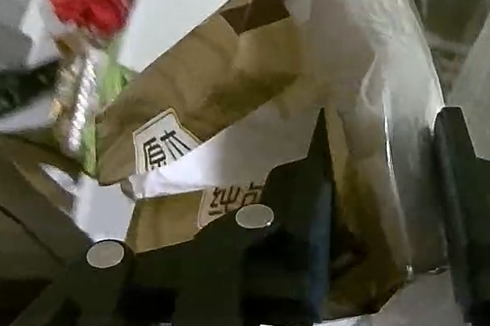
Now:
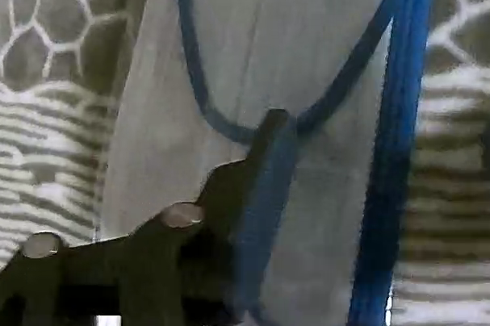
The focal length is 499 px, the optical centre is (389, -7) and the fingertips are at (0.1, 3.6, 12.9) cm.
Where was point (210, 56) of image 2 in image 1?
out of view
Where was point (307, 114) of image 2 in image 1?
out of view
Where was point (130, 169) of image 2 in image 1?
[475, 103]
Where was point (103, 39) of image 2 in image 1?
out of view
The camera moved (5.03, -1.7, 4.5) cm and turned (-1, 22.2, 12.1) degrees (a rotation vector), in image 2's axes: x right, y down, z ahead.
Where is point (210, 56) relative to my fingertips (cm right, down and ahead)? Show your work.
In image 1: out of view, so can't triangulate
Depth ≈ 14.7 cm
Right of the camera ≈ -5.5 cm
Down from the camera ≈ 2.0 cm
Offset = (right, down, depth) − fingertips = (-5.5, 2.0, 14.7) − (0.1, 3.6, 12.9) = (-5.6, -1.6, 1.8) cm
Is that point where the fingertips would close? no
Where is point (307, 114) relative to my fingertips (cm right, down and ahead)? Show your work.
In image 1: out of view, so can't triangulate
Depth ≈ 13.5 cm
Right of the camera ≈ -2.3 cm
Down from the camera ≈ 3.4 cm
Offset = (right, down, depth) − fingertips = (-2.3, 3.4, 13.5) − (0.1, 3.6, 12.9) = (-2.4, -0.2, 0.6) cm
Is that point where the fingertips would close? maybe
